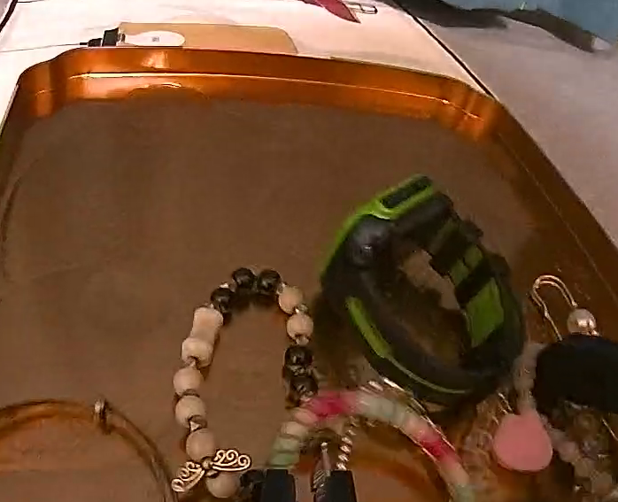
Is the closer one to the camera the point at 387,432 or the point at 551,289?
the point at 387,432

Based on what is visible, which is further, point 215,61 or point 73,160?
point 215,61

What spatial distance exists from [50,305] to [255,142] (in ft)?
0.40

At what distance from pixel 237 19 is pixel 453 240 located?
0.865 feet

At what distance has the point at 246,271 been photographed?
0.18 meters

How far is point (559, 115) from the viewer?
353mm

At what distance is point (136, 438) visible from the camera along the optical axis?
12.9 centimetres

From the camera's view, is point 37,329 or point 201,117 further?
point 201,117

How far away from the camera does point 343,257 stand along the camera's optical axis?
159 mm

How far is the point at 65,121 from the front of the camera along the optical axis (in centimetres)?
23.5

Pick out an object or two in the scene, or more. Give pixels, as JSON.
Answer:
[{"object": "pink-green bracelet", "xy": [429, 438]}]

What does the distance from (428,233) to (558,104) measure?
270 mm

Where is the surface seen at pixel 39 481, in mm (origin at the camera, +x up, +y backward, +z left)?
(-54, -114, 68)

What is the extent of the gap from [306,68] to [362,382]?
0.19m

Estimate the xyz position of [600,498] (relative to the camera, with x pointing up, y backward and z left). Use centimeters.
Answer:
(-7.2, -13.6, -9.0)

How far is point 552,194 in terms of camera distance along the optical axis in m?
0.25

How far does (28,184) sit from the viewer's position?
0.651 feet

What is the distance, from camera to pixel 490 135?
0.29 metres
